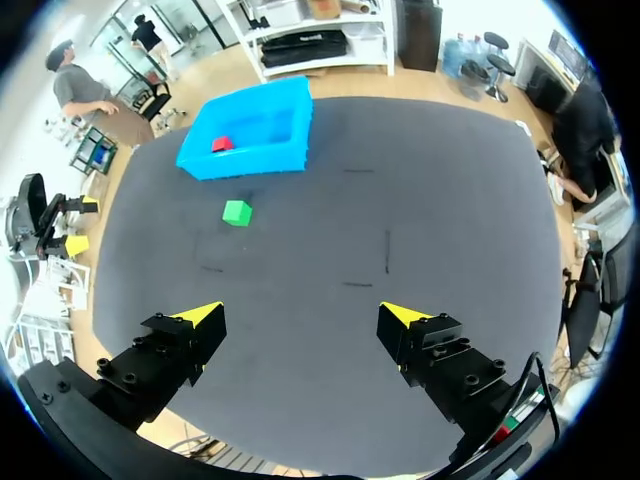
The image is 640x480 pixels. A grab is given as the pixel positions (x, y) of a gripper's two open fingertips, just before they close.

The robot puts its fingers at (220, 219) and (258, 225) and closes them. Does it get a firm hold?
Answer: Yes

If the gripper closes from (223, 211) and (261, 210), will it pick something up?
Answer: Yes

